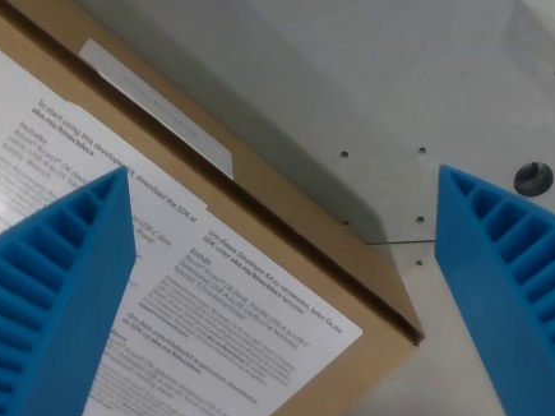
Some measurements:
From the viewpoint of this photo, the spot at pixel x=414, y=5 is 32.6 cm away.
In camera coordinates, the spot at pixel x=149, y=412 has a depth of 35.1 cm.
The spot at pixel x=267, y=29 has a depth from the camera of 33.1 cm.
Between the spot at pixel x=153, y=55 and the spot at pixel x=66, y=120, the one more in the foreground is the spot at pixel x=66, y=120.
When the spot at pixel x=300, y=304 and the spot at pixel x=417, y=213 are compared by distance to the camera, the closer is the spot at pixel x=300, y=304.
